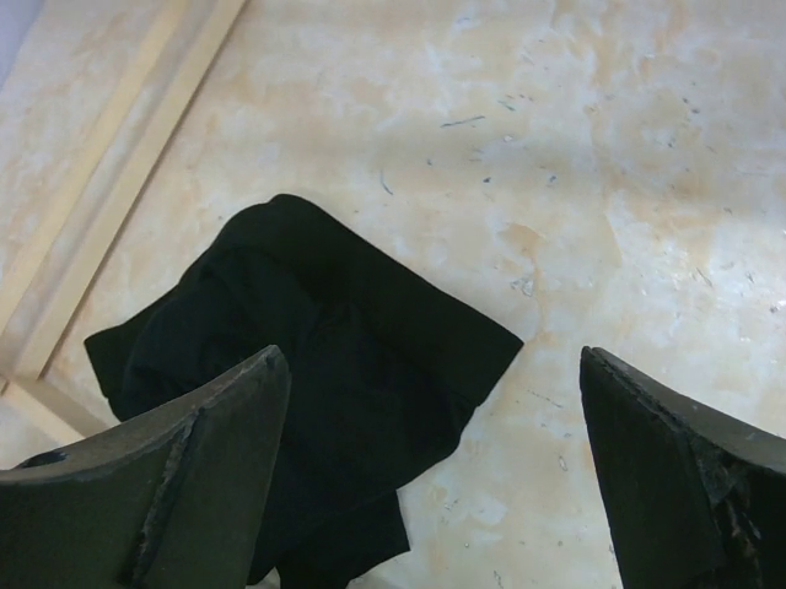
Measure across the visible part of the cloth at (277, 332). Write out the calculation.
Actual size ≈ 14.4 cm
Edge pixels: (208, 249), (404, 484)
Size in the image = √((404 - 208)² + (484 - 249)²) = 306 px
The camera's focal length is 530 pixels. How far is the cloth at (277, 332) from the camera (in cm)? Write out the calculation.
Distance from the camera = focal length × actual size / size in the image = 530 × 14.4 / 306 = 24.9 cm
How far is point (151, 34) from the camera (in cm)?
31.0
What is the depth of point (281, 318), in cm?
24.6
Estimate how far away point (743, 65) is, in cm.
26.3
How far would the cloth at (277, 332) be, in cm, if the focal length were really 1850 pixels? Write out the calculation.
Distance from the camera = focal length × actual size / size in the image = 1850 × 14.4 / 306 = 87.1 cm
